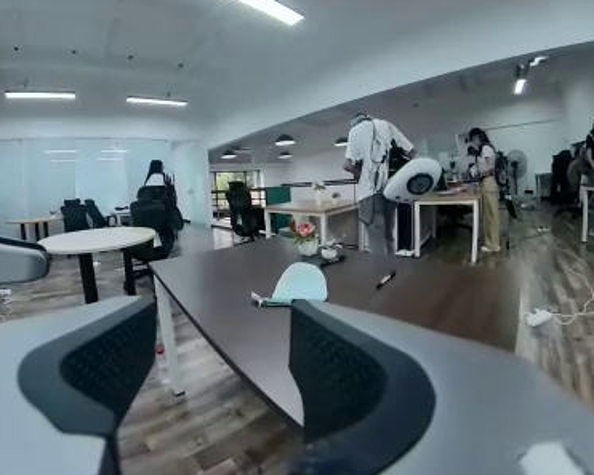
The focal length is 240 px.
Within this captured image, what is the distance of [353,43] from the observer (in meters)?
2.663

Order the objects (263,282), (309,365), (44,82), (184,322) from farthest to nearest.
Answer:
(44,82), (184,322), (263,282), (309,365)

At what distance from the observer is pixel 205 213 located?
17.747ft

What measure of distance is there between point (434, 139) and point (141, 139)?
6493mm

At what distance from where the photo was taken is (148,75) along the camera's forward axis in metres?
3.577

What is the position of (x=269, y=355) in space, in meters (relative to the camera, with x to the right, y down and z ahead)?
(-0.043, 0.232, 0.470)

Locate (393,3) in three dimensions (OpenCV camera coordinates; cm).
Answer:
(141.6, -267.1, 216.1)

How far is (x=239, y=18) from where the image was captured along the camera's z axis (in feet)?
8.653

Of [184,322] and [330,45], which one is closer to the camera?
[184,322]

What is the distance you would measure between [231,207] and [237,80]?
2802 millimetres

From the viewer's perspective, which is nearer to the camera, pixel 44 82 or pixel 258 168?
pixel 44 82

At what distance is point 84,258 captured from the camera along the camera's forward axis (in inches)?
55.46

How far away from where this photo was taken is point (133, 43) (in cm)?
252.2

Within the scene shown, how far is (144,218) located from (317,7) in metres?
3.675

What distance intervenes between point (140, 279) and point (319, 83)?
3613 millimetres

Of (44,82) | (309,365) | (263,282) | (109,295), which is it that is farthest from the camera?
(44,82)

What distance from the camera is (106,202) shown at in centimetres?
393.4

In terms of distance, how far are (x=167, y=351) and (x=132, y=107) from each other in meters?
5.302

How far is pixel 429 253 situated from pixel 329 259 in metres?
2.704

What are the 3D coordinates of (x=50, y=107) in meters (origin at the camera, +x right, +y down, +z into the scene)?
(-4.819, -2.431, 2.683)

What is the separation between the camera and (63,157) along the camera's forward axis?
10.251ft

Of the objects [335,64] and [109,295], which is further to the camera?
[335,64]

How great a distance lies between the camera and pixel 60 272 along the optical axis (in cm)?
237.0
